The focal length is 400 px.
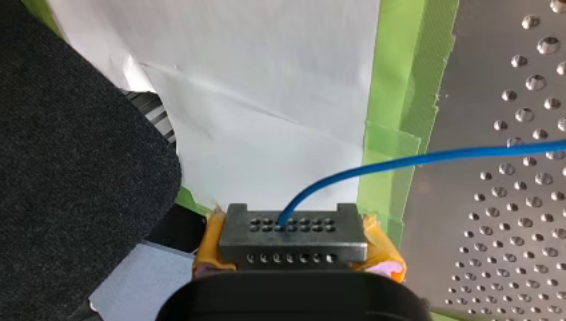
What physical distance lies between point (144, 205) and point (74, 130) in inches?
4.39

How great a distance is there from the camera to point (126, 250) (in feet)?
1.516

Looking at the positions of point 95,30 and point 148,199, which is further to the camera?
point 148,199

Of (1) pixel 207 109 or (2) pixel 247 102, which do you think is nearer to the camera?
(2) pixel 247 102

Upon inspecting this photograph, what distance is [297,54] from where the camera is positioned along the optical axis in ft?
0.928

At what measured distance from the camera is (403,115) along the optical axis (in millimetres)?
260

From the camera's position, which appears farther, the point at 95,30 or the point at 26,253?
the point at 95,30

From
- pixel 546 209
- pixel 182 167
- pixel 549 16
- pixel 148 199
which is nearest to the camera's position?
pixel 549 16

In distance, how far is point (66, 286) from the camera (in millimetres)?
424

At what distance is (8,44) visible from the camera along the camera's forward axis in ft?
1.361

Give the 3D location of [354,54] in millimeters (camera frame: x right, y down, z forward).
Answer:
(44, -74, 253)

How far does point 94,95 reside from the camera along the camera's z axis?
1.480 ft

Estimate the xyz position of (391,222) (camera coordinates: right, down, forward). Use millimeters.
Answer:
(90, 43, 339)

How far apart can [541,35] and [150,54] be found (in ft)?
1.115

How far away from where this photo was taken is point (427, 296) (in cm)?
38.1

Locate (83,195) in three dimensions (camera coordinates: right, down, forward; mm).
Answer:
(-215, 26, 431)

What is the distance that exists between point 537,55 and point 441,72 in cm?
4.7

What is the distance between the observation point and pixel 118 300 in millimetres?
654

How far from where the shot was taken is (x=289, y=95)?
31.3 cm

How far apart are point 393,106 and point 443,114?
1.25 inches

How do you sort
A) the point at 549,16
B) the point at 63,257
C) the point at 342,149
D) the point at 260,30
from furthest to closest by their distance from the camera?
the point at 63,257 > the point at 342,149 > the point at 260,30 > the point at 549,16

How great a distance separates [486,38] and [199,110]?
0.284 meters

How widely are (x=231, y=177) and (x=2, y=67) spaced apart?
254 mm
